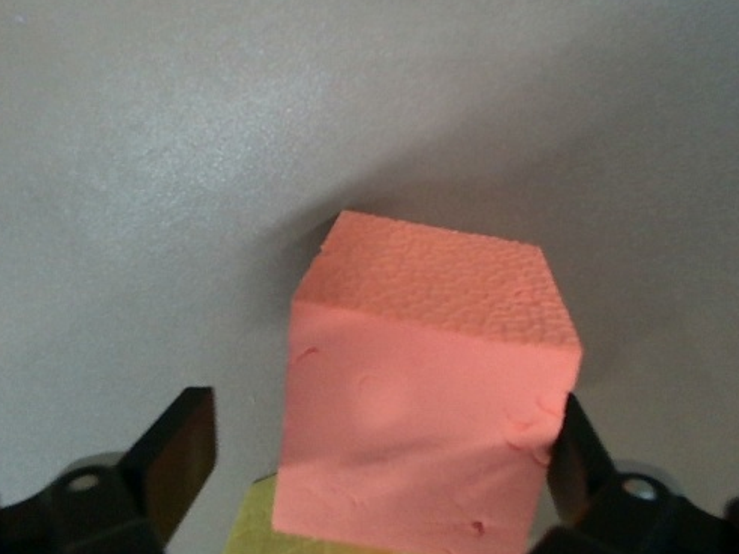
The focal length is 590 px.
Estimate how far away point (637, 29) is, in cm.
15.3
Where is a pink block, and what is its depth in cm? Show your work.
Pixel: (434, 347)
Opposite edges: (287, 366), (560, 415)
Size in pixels = sqrt((560 - 287)^2 + (415 - 366)^2) = 277 px
Actual size ≈ 5.8 cm
Distance = focal length * actual size / size in pixels = 590 * 5.8 / 277 = 12.4 cm
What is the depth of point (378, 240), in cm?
15.5
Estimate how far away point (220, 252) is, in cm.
17.9
